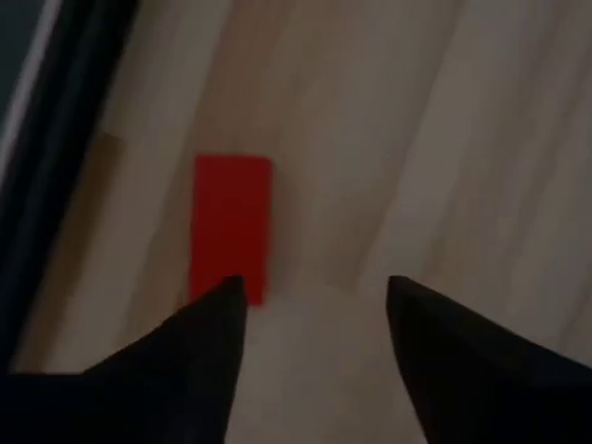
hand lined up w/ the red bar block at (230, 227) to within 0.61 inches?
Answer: no
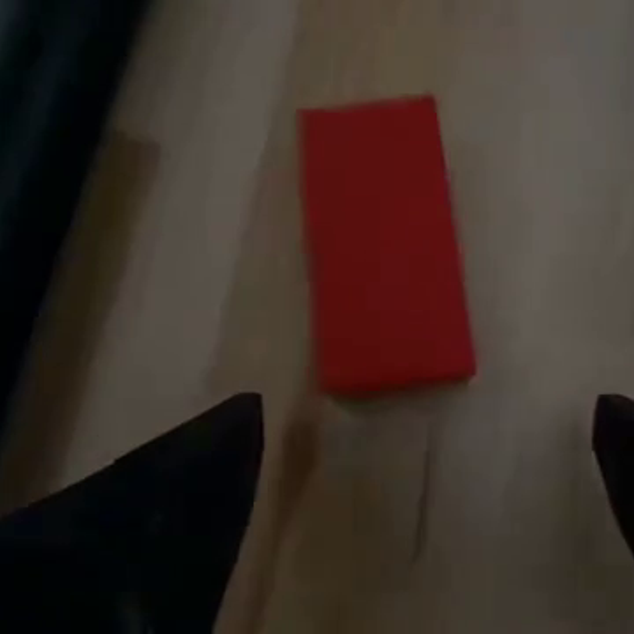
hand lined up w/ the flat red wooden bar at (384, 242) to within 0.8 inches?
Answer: no
